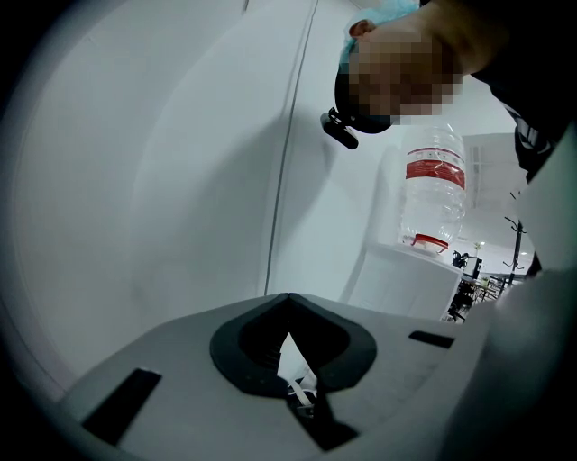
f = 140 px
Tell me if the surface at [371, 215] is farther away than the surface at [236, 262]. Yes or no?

yes

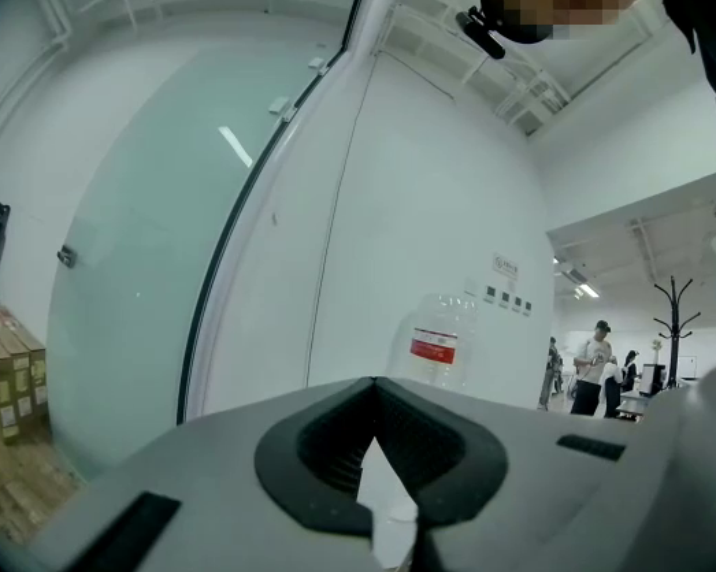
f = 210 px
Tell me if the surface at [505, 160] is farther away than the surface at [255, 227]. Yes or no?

yes

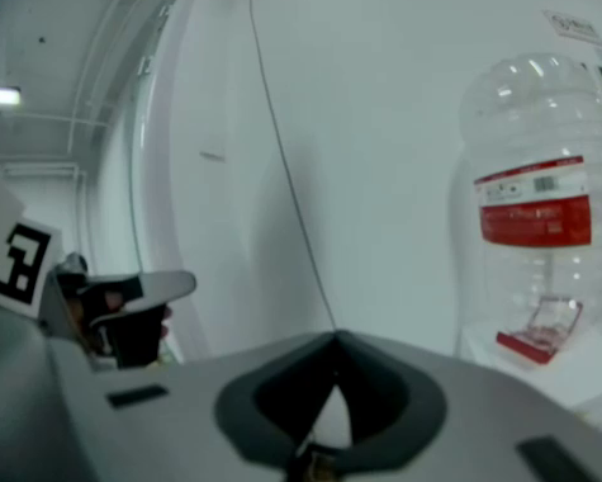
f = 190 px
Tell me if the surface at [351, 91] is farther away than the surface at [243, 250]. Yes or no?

no

